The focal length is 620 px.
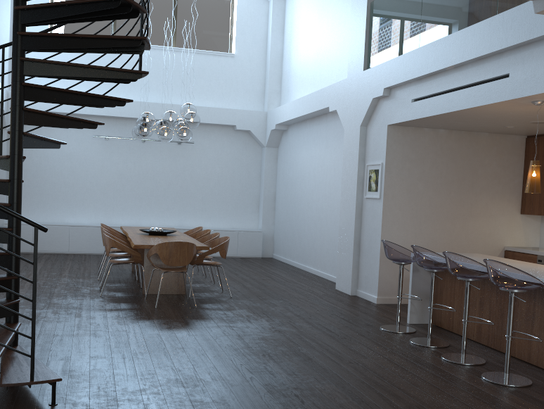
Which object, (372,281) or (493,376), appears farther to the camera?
(372,281)

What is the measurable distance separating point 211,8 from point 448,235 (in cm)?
841

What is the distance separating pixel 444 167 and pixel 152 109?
704 centimetres

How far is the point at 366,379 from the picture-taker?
5072 mm

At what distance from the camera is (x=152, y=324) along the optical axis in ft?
21.8

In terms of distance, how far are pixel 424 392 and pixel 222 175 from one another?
1013 cm

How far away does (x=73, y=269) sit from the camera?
35.3ft

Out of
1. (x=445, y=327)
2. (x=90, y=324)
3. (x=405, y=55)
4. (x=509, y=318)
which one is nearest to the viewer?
(x=509, y=318)

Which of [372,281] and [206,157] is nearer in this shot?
[372,281]

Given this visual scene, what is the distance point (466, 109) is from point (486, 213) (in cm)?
272

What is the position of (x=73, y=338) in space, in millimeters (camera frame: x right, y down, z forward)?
(-1899, 1283, 5848)

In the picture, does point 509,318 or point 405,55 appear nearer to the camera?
point 509,318

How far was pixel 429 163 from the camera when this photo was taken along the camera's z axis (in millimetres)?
8968

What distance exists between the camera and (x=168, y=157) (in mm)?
14071

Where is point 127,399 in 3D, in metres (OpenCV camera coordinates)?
(-1.00, 1.35, 4.24)

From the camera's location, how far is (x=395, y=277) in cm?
888

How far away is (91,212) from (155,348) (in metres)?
8.57

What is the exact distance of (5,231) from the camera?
3.87m

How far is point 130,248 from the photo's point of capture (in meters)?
8.83

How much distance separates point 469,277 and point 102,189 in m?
9.75

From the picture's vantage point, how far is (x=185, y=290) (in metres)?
8.32

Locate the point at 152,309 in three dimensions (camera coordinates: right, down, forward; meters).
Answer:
(-1.46, 1.28, 7.51)

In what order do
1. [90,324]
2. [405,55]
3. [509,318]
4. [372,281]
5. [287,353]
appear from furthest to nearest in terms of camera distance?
1. [372,281]
2. [405,55]
3. [90,324]
4. [287,353]
5. [509,318]
